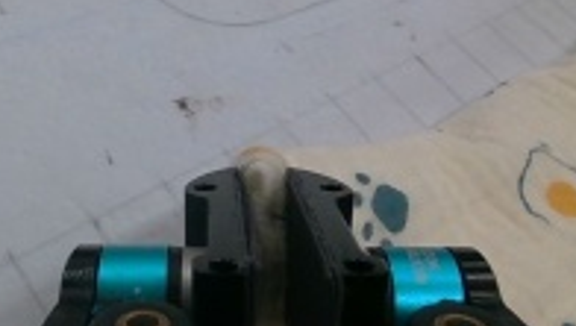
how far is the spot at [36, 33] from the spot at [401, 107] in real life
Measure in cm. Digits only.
10.5
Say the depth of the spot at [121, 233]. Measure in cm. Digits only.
14.0
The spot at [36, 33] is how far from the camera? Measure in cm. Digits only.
16.6
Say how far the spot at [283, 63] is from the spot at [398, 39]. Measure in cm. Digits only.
4.4
